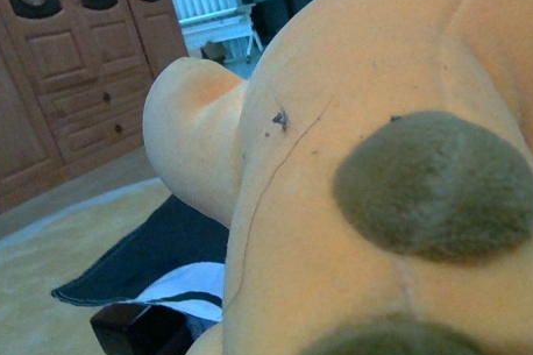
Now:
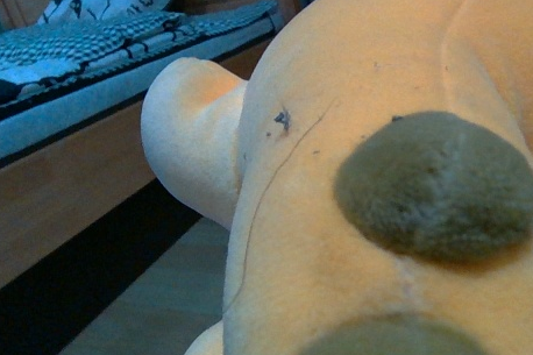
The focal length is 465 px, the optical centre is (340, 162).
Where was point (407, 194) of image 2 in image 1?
moved
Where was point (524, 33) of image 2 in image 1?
moved
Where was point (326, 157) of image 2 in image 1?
moved
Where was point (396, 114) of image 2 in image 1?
moved
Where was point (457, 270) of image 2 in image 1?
moved
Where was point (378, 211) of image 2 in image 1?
moved
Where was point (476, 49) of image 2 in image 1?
moved
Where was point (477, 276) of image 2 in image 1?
moved
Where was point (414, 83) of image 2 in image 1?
moved
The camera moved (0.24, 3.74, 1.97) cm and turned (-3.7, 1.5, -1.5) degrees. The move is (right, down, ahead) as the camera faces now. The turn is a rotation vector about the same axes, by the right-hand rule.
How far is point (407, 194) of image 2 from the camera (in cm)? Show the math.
Same point in image 1: it moved, so can't triangulate
Estimated depth ≈ 5.9 cm
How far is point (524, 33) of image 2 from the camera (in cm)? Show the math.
Same point in image 1: it moved, so can't triangulate
Estimated depth ≈ 9.3 cm
